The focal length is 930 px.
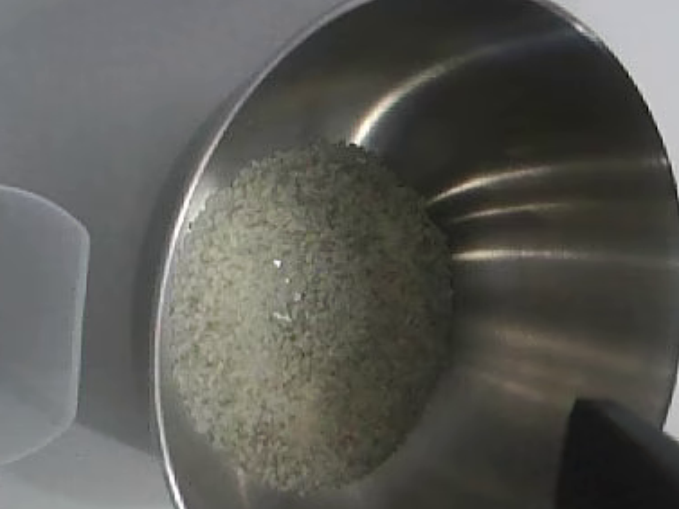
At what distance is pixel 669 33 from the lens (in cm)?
49.9

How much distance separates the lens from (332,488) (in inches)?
15.54

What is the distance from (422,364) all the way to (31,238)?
7.24 inches

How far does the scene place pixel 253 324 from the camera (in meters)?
0.371

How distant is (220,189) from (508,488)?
165 millimetres

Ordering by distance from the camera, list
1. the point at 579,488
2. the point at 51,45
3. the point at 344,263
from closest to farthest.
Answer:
the point at 579,488 < the point at 51,45 < the point at 344,263

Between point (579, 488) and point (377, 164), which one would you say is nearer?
point (579, 488)

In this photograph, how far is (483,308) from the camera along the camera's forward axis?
41.0cm

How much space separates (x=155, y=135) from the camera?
1.120 ft

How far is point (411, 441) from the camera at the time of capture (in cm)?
41.5

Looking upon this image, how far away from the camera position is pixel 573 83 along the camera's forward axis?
34.6cm

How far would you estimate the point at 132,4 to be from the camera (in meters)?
0.332

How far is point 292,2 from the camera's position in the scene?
370 millimetres

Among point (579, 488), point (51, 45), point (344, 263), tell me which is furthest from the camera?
point (344, 263)

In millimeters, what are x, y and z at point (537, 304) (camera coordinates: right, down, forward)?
(81, 21, 392)

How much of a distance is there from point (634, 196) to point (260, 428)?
17.1 centimetres

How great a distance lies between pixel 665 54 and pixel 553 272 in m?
0.178

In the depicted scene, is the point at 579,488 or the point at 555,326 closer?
the point at 579,488

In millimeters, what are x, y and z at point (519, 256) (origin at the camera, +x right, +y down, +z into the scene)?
(75, 1, 395)

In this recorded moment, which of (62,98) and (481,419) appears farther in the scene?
(481,419)

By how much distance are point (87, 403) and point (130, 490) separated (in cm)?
3.9

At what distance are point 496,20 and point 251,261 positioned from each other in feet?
0.423

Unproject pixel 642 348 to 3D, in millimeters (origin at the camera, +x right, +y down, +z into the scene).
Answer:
(114, 36, 364)
